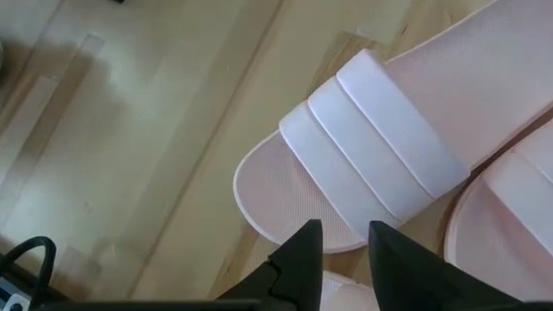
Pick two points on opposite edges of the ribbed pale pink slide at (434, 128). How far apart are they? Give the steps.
Physical size ≈ 8.3 cm
Opposite edges: (373, 55), (469, 170)
Size in the image = √((469 - 373)² + (170 - 55)²) = 150 px
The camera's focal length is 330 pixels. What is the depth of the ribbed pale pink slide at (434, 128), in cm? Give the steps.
Distance = focal length · physical size / size in the image = 330 · 8.3 / 150 = 18.3 cm
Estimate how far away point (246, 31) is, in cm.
27.0
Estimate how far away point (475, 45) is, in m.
0.232
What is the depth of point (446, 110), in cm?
22.9
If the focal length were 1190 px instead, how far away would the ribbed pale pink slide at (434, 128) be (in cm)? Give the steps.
Distance = focal length · physical size / size in the image = 1190 · 8.3 / 150 = 65.8 cm
